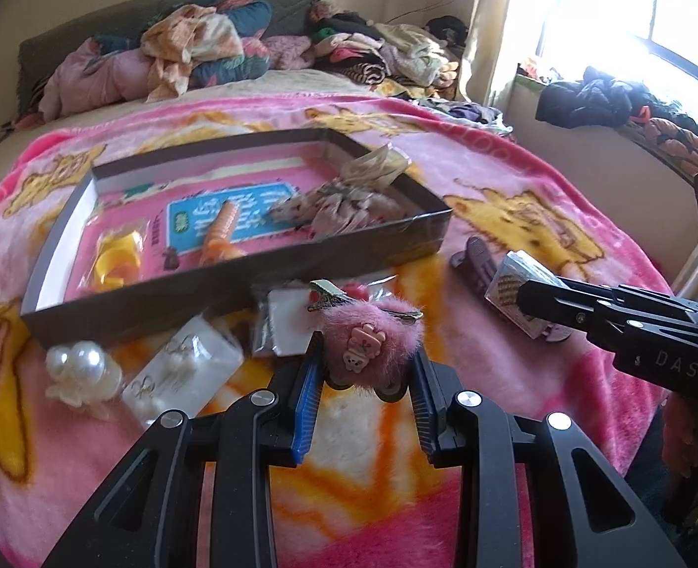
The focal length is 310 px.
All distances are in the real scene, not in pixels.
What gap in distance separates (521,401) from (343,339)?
5.09 inches

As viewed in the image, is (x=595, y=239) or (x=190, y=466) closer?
(x=190, y=466)

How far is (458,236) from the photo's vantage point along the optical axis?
25.7 cm

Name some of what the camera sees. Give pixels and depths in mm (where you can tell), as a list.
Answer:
- shallow dark tray [246, 294]: 166 mm
- orange ridged clip [223, 235]: 194 mm
- pearl ornament [82, 369]
- blue printed card [256, 212]: 247 mm
- pink fluffy hair clip [372, 339]: 95 mm
- pink blanket [414, 448]

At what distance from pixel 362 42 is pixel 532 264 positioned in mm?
1696

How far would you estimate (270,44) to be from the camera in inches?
48.38

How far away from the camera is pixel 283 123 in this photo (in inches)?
18.68

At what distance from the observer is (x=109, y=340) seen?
13.5 centimetres

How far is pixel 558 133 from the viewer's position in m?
1.21

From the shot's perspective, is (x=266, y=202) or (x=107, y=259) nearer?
(x=107, y=259)

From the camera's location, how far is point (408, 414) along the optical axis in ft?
0.49

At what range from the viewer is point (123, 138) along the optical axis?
38.7cm

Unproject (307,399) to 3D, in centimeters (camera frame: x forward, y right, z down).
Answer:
(8.4, -1.2, 3.3)

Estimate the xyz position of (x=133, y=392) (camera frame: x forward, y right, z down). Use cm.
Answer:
(11.6, -10.7, 5.5)

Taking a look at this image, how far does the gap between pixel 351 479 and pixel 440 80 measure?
189.4cm

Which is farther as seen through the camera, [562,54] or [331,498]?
[562,54]

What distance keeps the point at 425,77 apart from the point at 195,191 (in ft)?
5.40

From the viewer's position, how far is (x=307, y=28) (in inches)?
56.50
